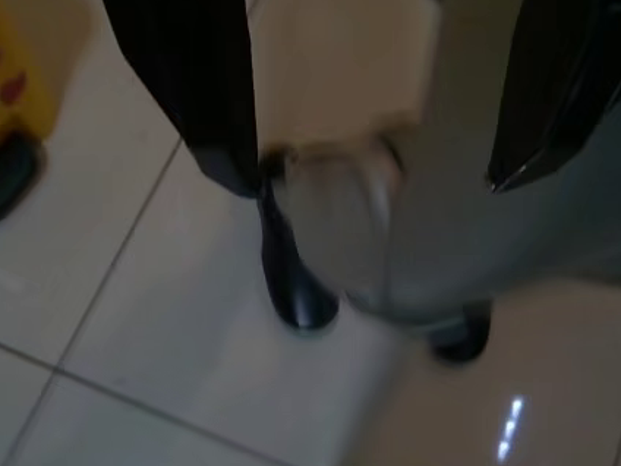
The spot at [268, 235]: more than 10 in from the lens or not? Yes or no? yes
Let me know the depth of the spot at [34, 204]. 23.4 in
What depth does the camera see the spot at [106, 336] at? 23.1 in
Estimate, in the real 3D scene, the distance from the spot at [16, 396] to the spot at [175, 348]. 6.1 in
